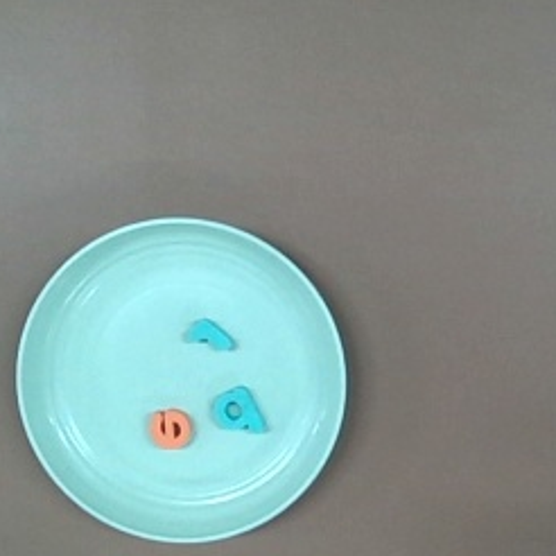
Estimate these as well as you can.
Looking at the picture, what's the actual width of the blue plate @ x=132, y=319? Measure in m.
0.199 m wide.
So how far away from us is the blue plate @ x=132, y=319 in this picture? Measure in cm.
It's roughly 54.4 cm from the lens.
